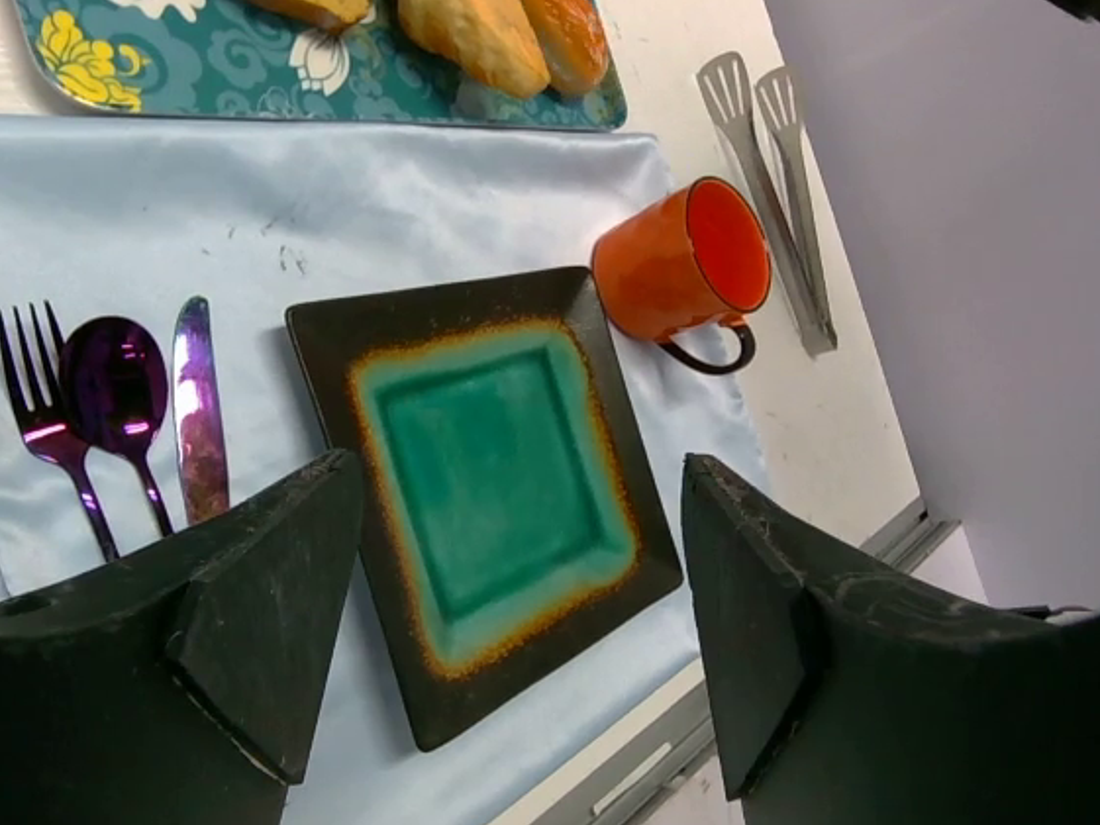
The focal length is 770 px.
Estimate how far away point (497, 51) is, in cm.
41.7
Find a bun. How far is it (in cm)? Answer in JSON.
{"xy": [563, 14], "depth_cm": 48.9}
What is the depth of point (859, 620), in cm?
6.9
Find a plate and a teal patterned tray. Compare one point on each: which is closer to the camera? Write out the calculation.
Plate: at (514, 541), depth ~ 41.3 cm
Teal patterned tray: at (132, 24), depth ~ 33.9 cm
Comparison: 33.9 < 41.3
Answer: teal patterned tray
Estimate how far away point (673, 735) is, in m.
0.482
